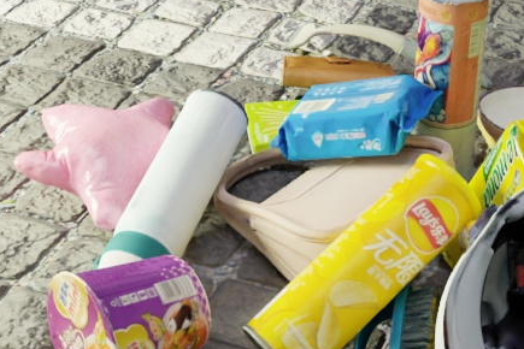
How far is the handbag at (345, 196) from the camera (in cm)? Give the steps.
Edge pixels: (272, 265), (443, 141)
Real span parallel to the image plane ≈ 20.5 cm
Span in the image = √((443 - 272)² + (265 - 141)²) = 211 px
Focal length ≈ 1110 px
Depth = focal length × real span / span in the image = 1110 × 20.5 / 211 = 107.8 cm
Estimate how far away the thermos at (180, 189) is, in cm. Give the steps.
Edge pixels: (218, 92), (130, 262)
Real span parallel to the image plane ≈ 17.9 cm
Span in the image = √((218 - 130)² + (262 - 92)²) = 191 px
Depth = focal length × real span / span in the image = 1110 × 17.9 / 191 = 104.0 cm
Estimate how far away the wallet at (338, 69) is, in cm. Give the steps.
Edge pixels: (282, 71), (395, 74)
Real span parallel to the image plane ≈ 13.0 cm
Span in the image = √((395 - 282)² + (74 - 71)²) = 113 px
Depth = focal length × real span / span in the image = 1110 × 13.0 / 113 = 127.7 cm
